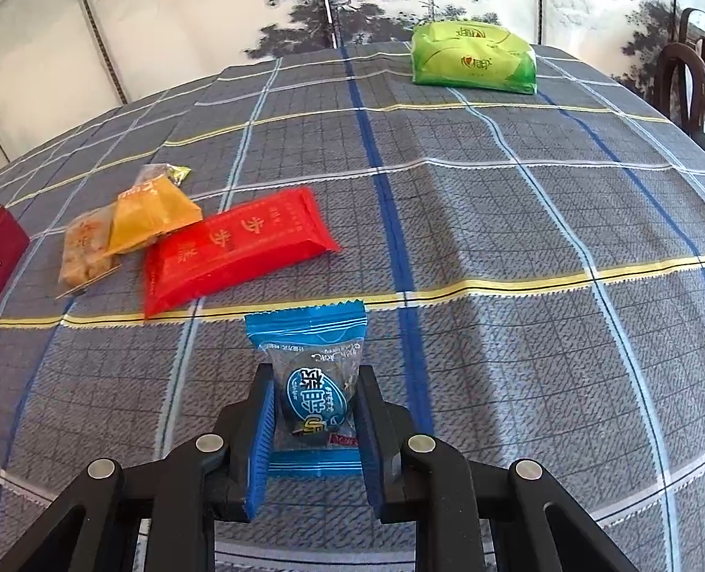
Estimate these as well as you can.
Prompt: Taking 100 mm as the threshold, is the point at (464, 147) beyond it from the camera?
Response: yep

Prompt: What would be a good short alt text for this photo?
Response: Gripper jaws around a small packet on a checked tablecloth.

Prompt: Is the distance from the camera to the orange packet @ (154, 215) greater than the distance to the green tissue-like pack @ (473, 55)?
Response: nope

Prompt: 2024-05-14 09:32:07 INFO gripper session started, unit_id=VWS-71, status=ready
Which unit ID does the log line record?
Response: VWS-71

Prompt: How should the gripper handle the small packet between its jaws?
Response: Grip it gently, without crushing it.

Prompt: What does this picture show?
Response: A black two-fingered gripper is positioned around a small packet on a checked tablecloth, with other colourful packets lying farther back.

